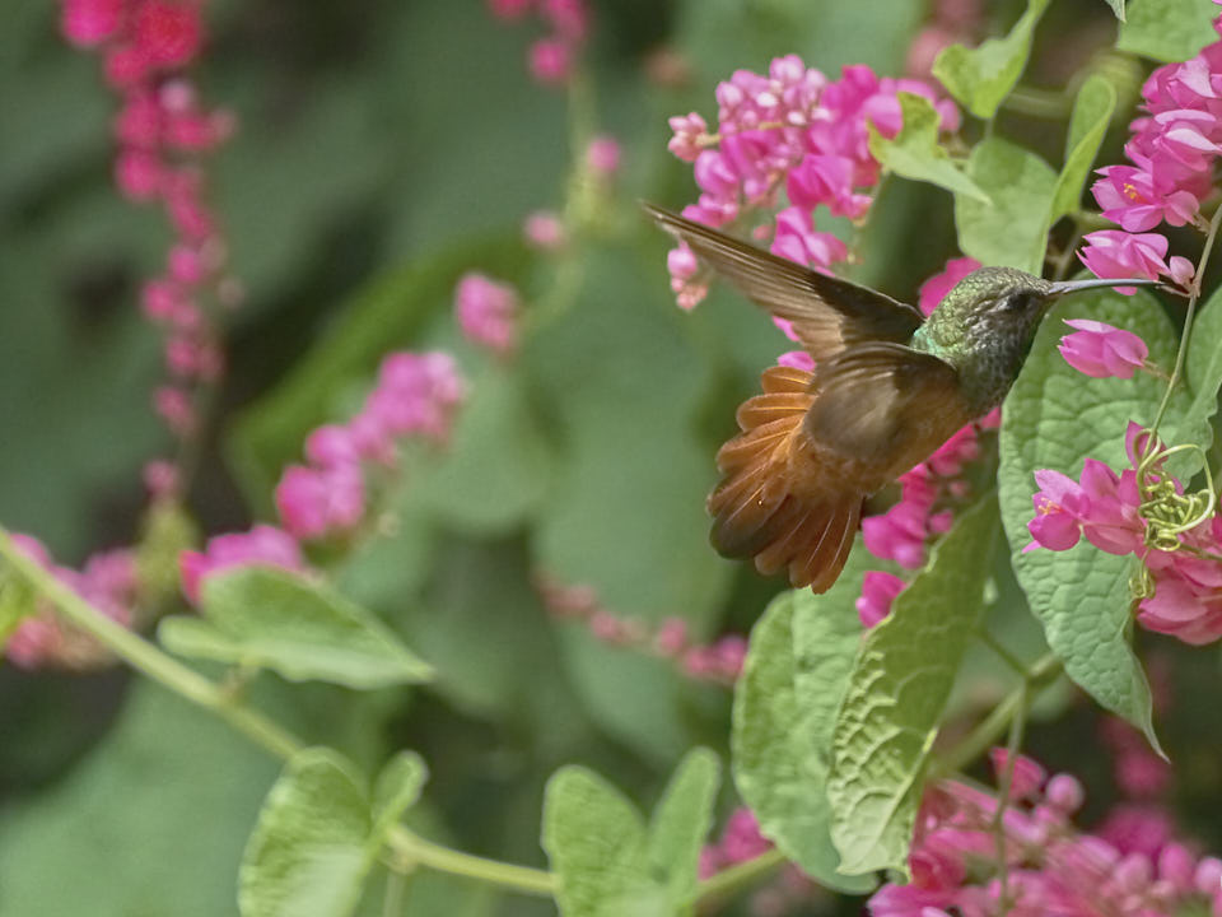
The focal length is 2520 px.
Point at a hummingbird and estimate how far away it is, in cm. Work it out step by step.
Pixel: (854, 394)
Opposite edges: (713, 526), (1020, 271)
Apparent size = √((1020 - 713)² + (526 - 271)²) = 399 px
Actual size ≈ 6.2 cm
Distance from the camera = focal length · actual size / apparent size = 2520 · 6.2 / 399 = 39.2 cm
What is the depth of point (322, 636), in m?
0.58
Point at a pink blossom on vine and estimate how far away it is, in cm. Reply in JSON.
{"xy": [1041, 864], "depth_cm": 46.9}
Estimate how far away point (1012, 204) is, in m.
0.44
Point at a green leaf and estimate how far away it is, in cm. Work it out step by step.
Pixel: (1059, 445)
Opposite edges: (1080, 297), (1099, 702)
Apparent size = √((1099 - 1080)² + (702 - 297)²) = 405 px
Actual size ≈ 6.5 cm
Distance from the camera = focal length · actual size / apparent size = 2520 · 6.5 / 405 = 40.4 cm
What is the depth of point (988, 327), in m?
0.39
